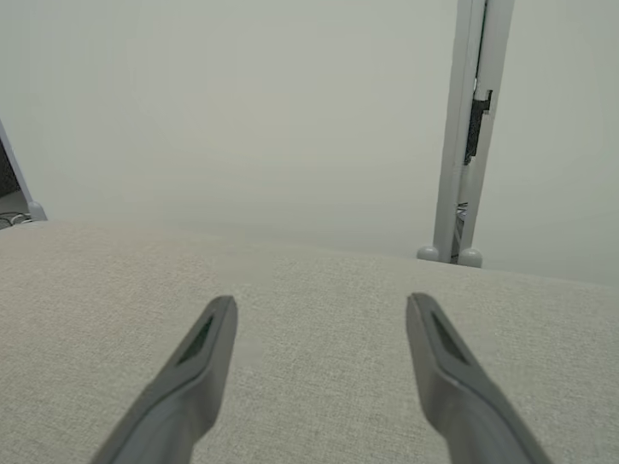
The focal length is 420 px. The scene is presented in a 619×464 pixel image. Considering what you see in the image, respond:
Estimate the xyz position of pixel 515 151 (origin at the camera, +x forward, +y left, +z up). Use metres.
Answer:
(0.644, -0.311, 0.121)

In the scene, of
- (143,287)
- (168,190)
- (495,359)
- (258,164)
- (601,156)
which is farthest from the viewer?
(168,190)

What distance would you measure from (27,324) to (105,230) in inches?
8.74

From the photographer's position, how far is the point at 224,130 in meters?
0.791

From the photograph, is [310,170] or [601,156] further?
[310,170]

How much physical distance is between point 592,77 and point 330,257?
0.435 m

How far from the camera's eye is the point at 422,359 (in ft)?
0.291

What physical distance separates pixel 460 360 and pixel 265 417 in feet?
0.716

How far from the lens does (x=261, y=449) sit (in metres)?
0.248

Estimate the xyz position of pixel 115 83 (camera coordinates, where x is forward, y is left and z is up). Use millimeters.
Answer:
(827, 367, 280)

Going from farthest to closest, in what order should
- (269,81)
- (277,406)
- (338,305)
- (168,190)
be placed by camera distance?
(168,190) > (269,81) > (338,305) > (277,406)

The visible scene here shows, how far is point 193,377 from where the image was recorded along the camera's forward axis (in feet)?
0.258

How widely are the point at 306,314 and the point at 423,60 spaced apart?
17.60 inches

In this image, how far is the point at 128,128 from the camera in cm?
86.3

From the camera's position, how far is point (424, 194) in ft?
2.350

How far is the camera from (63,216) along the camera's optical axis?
105.5 cm

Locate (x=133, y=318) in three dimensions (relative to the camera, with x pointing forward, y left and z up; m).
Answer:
(0.374, 0.158, -0.078)

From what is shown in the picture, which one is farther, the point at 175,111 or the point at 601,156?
the point at 175,111

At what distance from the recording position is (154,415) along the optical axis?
70mm

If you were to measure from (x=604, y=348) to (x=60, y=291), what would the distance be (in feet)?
1.641

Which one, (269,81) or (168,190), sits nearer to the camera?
(269,81)

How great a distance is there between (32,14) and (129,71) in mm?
218

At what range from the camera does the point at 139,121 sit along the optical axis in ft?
2.780
